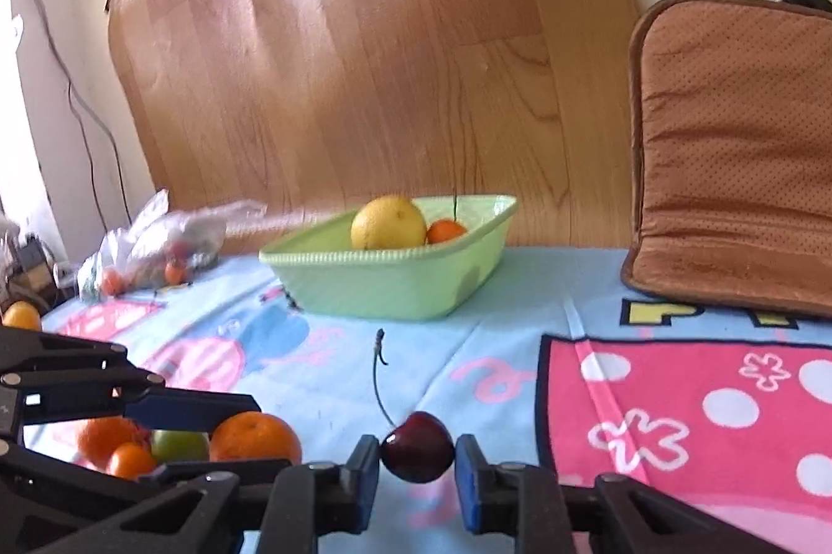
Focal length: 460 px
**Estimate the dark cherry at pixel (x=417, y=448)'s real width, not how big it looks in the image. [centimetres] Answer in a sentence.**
The estimated width of the dark cherry at pixel (x=417, y=448) is 2.2 centimetres.

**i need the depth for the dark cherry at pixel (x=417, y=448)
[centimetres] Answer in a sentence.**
The dark cherry at pixel (x=417, y=448) sits 13.9 centimetres from the camera.

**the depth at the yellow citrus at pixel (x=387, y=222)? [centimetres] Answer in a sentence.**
The range from the camera to the yellow citrus at pixel (x=387, y=222) is 37.7 centimetres.

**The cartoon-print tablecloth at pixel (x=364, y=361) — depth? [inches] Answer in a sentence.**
In this image, the depth of the cartoon-print tablecloth at pixel (x=364, y=361) is roughly 11.0 inches.

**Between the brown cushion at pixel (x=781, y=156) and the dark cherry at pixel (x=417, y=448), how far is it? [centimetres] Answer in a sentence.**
Going straight from the dark cherry at pixel (x=417, y=448) to the brown cushion at pixel (x=781, y=156) covers 39.5 centimetres.

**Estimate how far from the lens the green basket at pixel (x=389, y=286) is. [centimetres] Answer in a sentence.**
Measured from the camera, the green basket at pixel (x=389, y=286) is 29.6 centimetres away.

